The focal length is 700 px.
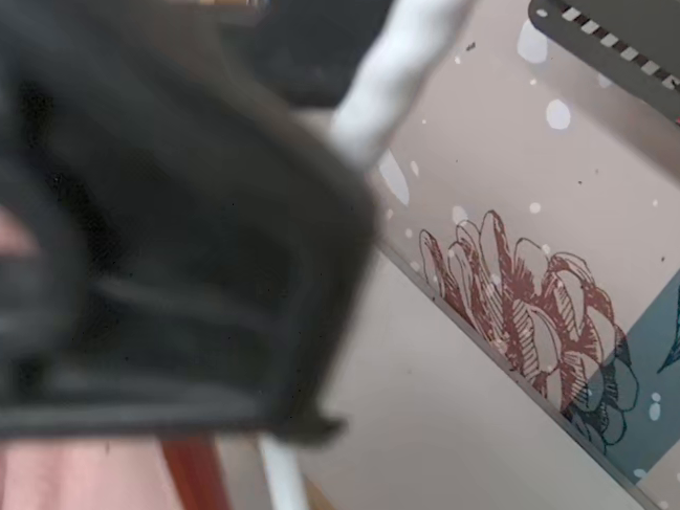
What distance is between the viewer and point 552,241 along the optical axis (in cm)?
65.3

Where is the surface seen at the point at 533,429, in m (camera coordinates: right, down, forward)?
(0.175, 0.149, 0.635)

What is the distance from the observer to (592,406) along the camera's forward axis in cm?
66.7

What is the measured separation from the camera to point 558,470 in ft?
2.004

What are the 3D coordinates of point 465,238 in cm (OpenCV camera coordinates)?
(12.6, -1.4, 71.8)

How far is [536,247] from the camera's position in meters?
0.668

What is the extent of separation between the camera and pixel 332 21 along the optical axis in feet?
0.266

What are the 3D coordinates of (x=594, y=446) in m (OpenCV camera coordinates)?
(0.243, 0.172, 0.672)

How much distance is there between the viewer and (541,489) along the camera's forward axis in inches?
23.33

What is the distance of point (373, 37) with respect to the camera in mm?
82

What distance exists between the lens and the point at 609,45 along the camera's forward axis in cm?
39.8

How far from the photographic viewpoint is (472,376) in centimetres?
66.1
